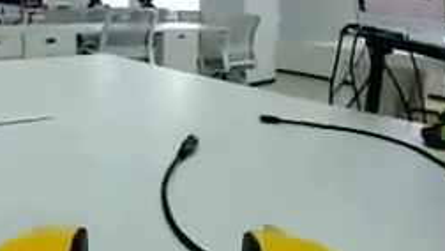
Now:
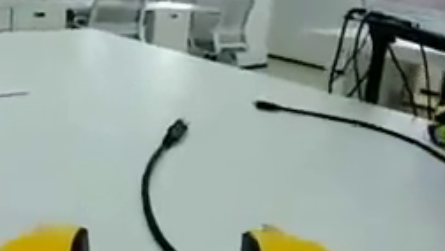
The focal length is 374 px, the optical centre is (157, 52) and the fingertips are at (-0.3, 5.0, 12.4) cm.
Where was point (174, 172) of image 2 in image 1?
[189, 180]
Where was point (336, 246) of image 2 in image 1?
[337, 246]
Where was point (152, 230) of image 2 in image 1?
[171, 228]
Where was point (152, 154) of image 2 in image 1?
[168, 166]
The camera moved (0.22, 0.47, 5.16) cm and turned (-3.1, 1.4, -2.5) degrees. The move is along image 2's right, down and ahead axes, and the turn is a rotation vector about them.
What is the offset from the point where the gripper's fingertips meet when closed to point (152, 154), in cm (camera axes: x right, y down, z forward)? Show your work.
Same point in image 1: (168, 166)
Lens distortion: too large to triangulate
Depth by eye ≈ 32.8 cm
Right of the camera ≈ -0.4 cm
Down from the camera ≈ 9.2 cm
Offset = (right, down, depth) - fingertips = (-0.4, 9.2, 32.8) - (-0.3, 5.0, 12.4) = (-0.1, 4.2, 20.4) cm
Between the fingers? no
